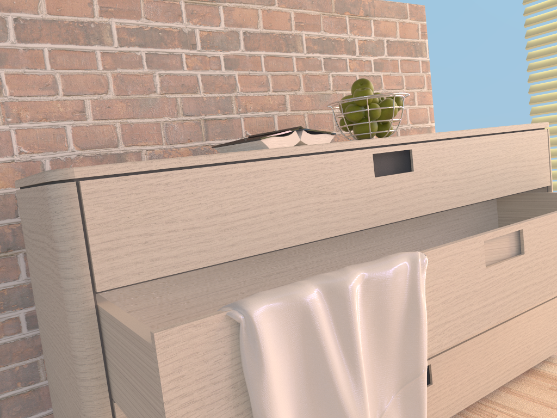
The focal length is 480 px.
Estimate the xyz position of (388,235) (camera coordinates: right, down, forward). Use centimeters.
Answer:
(25, 6, 110)

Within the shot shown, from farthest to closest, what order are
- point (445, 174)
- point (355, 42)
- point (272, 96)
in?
point (355, 42) > point (272, 96) > point (445, 174)

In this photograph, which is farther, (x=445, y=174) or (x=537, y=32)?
(x=537, y=32)

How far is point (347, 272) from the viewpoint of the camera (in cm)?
56

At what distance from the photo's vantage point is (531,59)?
2.83 meters

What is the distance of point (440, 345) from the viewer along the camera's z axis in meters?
0.66

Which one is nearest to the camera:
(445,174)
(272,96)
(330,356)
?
(330,356)

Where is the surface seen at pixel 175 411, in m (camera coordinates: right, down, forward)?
(-0.10, 0.19, 0.45)

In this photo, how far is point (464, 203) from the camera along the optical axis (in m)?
1.03

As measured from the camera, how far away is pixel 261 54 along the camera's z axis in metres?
1.27

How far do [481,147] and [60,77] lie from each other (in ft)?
2.98

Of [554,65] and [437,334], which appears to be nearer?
[437,334]

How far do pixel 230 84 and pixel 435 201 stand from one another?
0.59 m

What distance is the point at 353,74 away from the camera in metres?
1.45

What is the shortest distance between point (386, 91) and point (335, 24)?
0.27 metres

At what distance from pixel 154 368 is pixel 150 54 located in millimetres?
846

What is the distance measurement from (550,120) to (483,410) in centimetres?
228

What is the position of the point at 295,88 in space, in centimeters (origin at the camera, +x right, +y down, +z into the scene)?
(5, -33, 134)

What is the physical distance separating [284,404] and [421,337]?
0.70ft

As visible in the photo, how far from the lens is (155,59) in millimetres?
1115

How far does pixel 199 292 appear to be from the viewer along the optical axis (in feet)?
2.76

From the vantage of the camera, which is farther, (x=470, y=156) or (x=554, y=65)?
(x=554, y=65)

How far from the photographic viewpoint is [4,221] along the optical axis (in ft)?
3.12
